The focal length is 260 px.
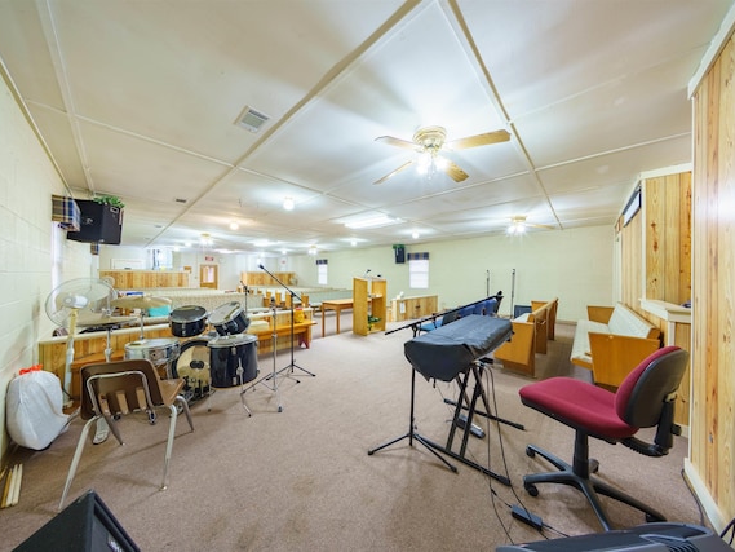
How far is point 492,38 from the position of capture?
4.13ft

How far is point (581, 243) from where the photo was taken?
6.34 meters

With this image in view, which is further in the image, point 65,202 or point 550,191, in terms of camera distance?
point 550,191

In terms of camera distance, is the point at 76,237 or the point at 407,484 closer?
the point at 407,484

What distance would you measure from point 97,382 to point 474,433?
2593 mm

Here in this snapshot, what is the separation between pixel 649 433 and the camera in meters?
2.27

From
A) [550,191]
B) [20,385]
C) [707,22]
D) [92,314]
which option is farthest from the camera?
[550,191]

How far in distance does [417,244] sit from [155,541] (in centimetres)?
819

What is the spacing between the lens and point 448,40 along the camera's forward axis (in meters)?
1.27

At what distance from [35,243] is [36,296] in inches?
17.9

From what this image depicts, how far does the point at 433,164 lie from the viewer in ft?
7.81

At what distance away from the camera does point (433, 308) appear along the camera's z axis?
8.16m

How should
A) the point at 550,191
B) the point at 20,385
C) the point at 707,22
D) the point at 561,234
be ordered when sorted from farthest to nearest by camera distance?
the point at 561,234, the point at 550,191, the point at 20,385, the point at 707,22

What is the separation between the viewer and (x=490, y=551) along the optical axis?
1237 mm

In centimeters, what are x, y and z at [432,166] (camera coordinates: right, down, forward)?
(58, -101, 243)

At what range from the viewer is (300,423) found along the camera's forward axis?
7.38 feet

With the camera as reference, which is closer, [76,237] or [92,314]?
[92,314]

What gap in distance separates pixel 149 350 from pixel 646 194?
16.8ft

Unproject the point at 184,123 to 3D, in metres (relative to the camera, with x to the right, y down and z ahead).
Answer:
(-1.35, -1.12, 1.88)

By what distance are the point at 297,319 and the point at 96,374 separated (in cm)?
302

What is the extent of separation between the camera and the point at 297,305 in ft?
16.5

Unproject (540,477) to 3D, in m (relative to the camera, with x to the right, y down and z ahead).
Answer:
(1.01, 1.18, 1.58)

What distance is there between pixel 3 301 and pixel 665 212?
5.52 meters
